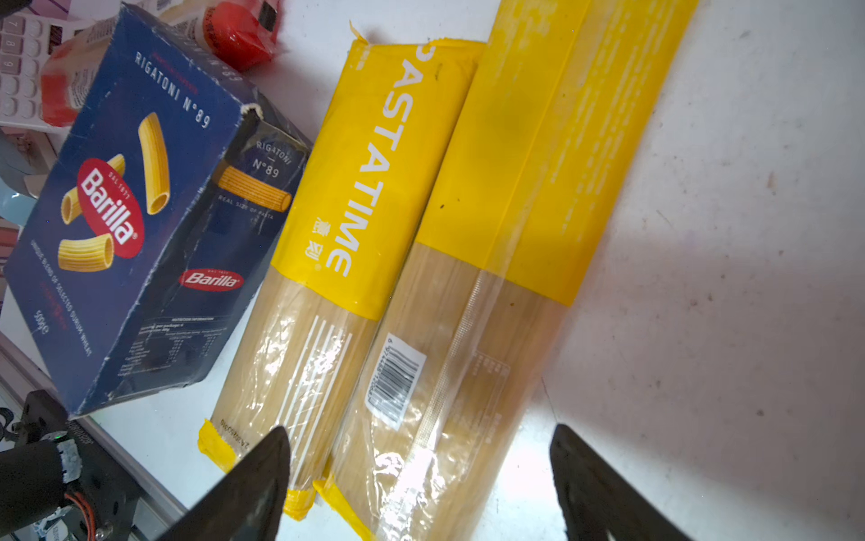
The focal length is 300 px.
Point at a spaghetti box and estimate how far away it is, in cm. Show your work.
Position in the image: (136, 267)
Endpoints: (71, 413), (227, 65)
Size in pixels = √((227 − 71)² + (413 − 65)²) = 381 px
Actual size ≈ 20.6 cm
Distance = focal length × actual size / size in pixels = 300 × 20.6 / 381 = 16.2 cm
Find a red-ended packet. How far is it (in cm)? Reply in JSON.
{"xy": [232, 27], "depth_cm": 21.4}
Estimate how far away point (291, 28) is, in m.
0.235
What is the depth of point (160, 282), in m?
0.163
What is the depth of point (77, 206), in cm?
19.2
